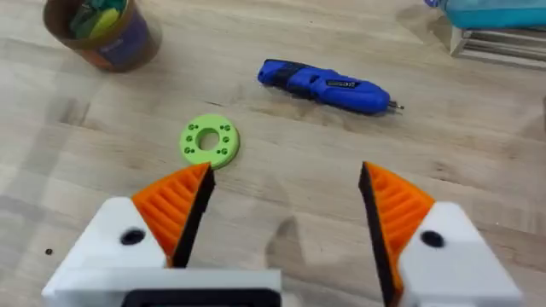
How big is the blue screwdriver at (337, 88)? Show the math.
Actual size ≈ 23.3 cm
Opposite edges: (261, 68), (404, 107)
Size in pixels = √((404 − 261)² + (107 − 68)²) = 148 px
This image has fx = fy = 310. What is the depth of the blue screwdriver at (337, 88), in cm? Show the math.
Distance from the camera = focal length × actual size / size in pixels = 310 × 23.3 / 148 = 48.8 cm
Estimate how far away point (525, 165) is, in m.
0.447
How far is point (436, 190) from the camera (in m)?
0.447
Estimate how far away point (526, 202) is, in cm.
43.1
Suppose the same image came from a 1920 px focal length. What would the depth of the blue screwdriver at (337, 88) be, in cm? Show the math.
Distance from the camera = focal length × actual size / size in pixels = 1920 × 23.3 / 148 = 302.3 cm
